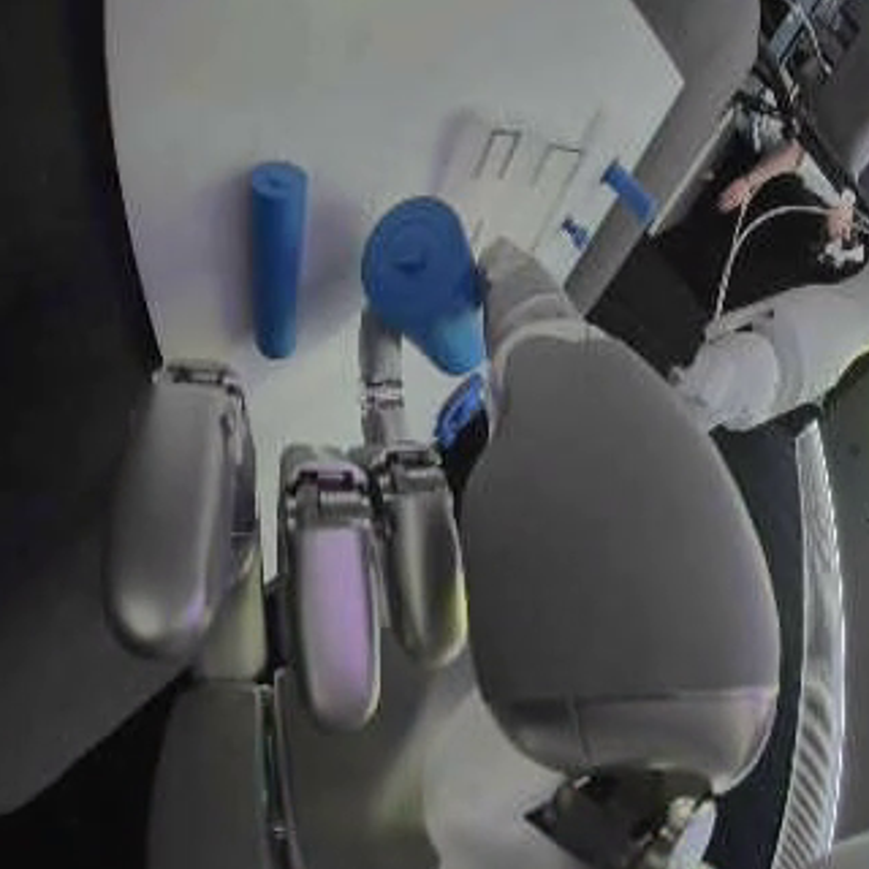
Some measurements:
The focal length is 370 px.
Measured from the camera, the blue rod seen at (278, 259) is 83 mm away.
